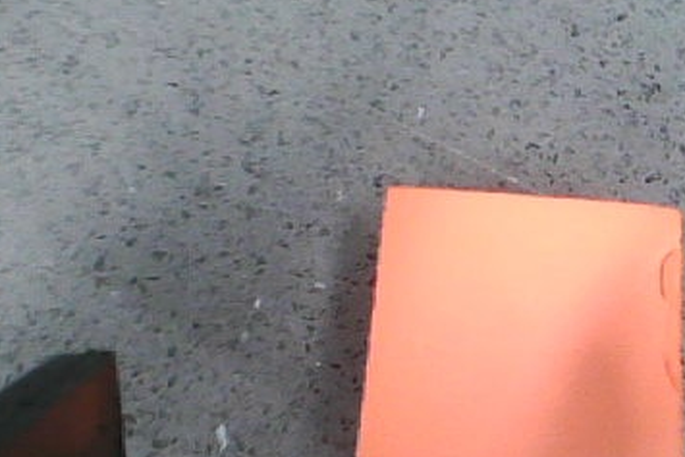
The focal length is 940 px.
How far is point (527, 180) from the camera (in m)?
0.259
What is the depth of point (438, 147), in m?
0.262
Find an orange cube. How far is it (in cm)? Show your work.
Location: (525, 376)
Opposite edges: (371, 336), (679, 359)
Span in pixels = sqrt((679 - 371)**2 + (359 - 336)**2) = 309 px
True span ~ 6.0 cm
Depth = focal length * true span / span in pixels = 940 * 6.0 / 309 = 18.3 cm
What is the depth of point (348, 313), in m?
0.247
